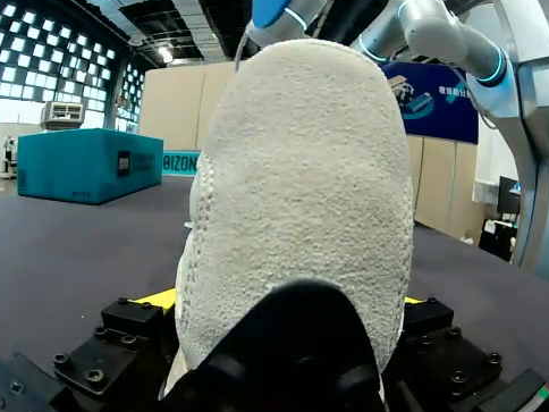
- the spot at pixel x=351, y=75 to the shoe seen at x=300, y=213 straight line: 4.7 centimeters
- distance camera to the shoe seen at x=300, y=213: 6.0 centimeters
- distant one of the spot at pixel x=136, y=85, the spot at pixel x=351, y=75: the spot at pixel x=136, y=85
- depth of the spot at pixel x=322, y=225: 6.0 centimeters
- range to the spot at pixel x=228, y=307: 5.9 centimeters
